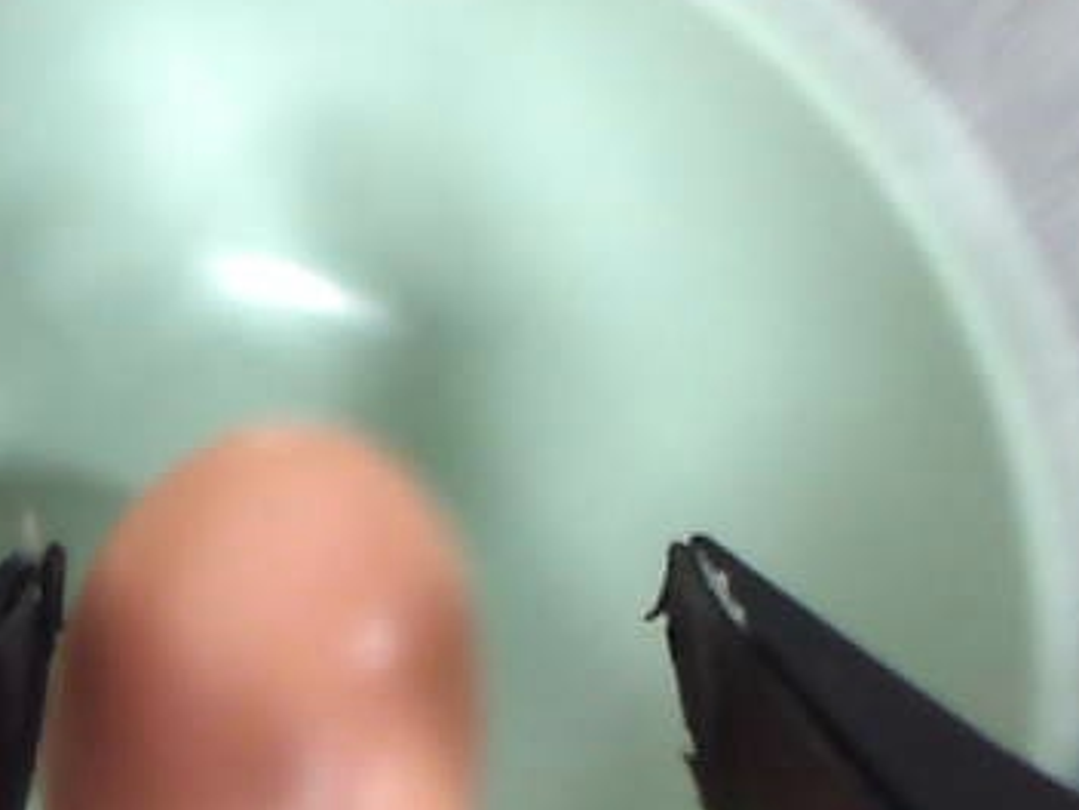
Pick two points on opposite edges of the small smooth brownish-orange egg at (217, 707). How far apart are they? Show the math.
Actual span ~ 3.6 cm
Edges: (50, 707), (479, 707)
Span in the image = 479 - 50 = 429 px
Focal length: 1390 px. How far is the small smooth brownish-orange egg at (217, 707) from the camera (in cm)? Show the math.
Distance from the camera = focal length * actual span / span in the image = 1390 * 3.6 / 429 = 11.7 cm
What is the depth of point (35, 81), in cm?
14.5
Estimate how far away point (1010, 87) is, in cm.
23.0
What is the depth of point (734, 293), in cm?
15.6
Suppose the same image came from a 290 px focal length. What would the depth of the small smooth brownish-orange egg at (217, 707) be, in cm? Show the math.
Distance from the camera = focal length * actual span / span in the image = 290 * 3.6 / 429 = 2.4 cm
